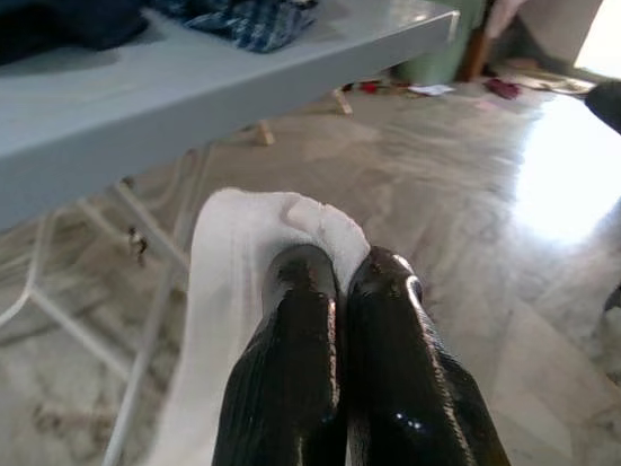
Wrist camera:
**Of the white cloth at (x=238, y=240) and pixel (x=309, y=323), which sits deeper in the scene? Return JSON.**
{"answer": "white cloth at (x=238, y=240)"}

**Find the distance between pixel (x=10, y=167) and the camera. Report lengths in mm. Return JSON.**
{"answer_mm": 267}

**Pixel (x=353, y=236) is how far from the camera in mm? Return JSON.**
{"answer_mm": 89}

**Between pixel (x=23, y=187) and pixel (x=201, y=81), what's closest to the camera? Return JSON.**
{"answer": "pixel (x=23, y=187)"}

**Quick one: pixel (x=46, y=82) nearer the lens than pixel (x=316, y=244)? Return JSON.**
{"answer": false}

